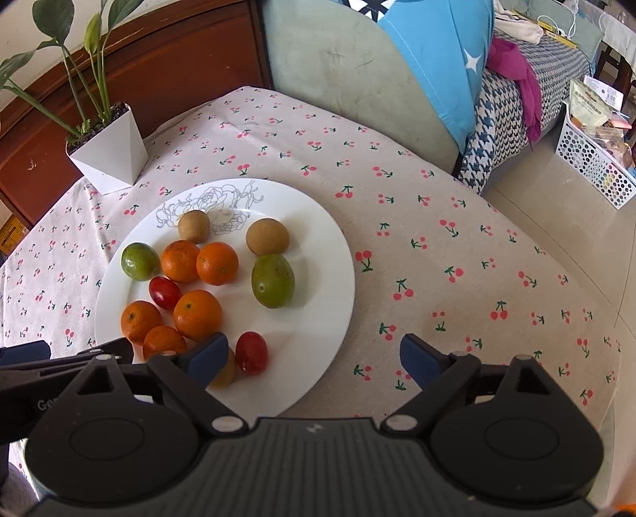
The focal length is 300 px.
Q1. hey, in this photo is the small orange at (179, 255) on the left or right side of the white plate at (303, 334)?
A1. left

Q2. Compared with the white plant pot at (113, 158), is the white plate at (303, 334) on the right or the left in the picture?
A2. right

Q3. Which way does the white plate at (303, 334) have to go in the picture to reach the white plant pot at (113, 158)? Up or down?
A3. up

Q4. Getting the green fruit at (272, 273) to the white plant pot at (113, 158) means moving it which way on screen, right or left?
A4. left

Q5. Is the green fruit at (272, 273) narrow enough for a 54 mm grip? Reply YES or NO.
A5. YES

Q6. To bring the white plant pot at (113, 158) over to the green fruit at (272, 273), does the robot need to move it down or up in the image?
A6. down

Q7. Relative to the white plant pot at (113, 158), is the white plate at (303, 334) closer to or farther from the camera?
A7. closer

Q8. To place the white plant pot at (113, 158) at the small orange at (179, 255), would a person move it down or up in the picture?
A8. down

